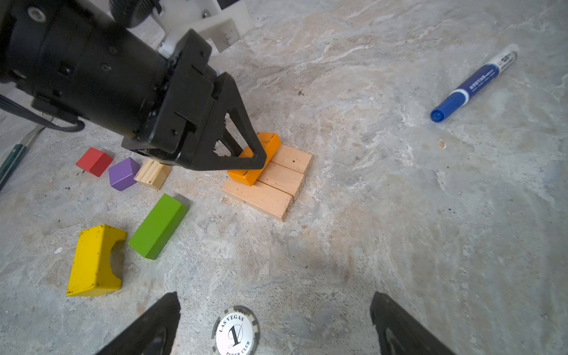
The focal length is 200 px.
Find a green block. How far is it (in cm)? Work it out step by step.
Pixel: (158, 225)
Edges: (146, 217), (171, 235)
Span in pixels = √((171 - 146)² + (235 - 217)²) = 31 px
Actual span ≈ 3.2 cm
Distance = focal length × actual span / span in pixels = 200 × 3.2 / 31 = 20.6 cm
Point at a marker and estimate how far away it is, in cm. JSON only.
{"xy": [473, 83], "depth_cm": 21.6}
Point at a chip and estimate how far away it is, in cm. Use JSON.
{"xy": [235, 333], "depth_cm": 16.7}
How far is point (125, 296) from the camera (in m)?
0.199
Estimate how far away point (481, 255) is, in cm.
16.5
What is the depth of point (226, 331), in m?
0.169
